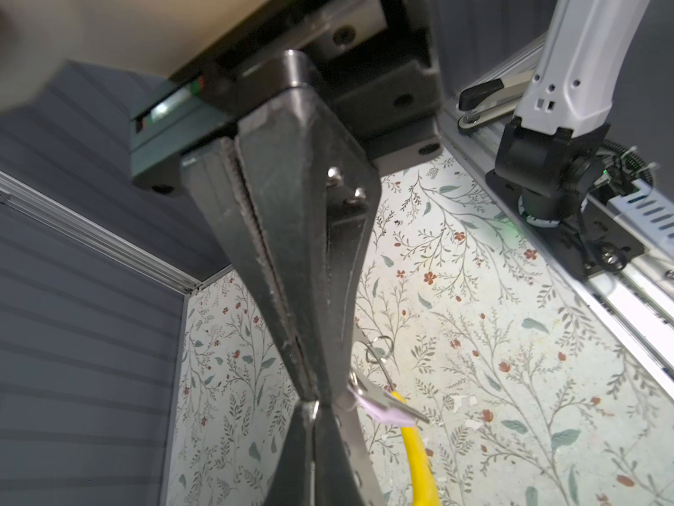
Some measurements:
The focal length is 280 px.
depth reading for the point at (239, 50) (cm): 8
farther target (the point at (524, 410), the point at (71, 255)): point at (71, 255)
the point at (20, 343)/the point at (274, 195) closer to camera: point at (274, 195)
the point at (212, 109) depth (from camera) (cm): 8
point-to-point distance the point at (274, 195)–the point at (71, 255) (cm): 73
depth of the point at (187, 269) (cm): 77
